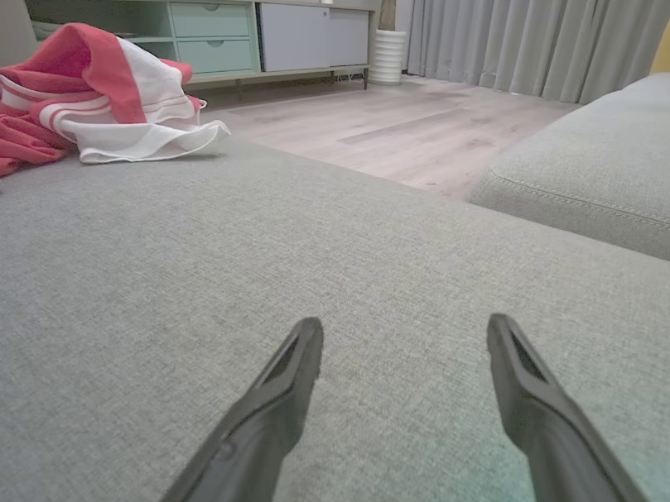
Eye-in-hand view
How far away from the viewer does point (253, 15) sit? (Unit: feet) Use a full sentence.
In camera coordinates, point (253, 15) has a depth of 7.4 feet.
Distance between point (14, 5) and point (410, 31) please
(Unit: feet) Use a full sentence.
In the real scene, point (14, 5) and point (410, 31) are separated by 10.2 feet, point to point.
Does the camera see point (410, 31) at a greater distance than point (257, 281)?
Yep.
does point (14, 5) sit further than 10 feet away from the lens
Nope.
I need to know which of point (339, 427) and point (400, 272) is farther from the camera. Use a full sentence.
Given point (339, 427) and point (400, 272), the farther one from the lens is point (400, 272).
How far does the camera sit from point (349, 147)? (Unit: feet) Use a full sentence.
Looking through the camera, point (349, 147) is about 5.9 feet away.
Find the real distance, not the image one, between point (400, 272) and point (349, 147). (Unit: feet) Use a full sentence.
The estimated distance from point (349, 147) to point (400, 272) is 5.5 feet.
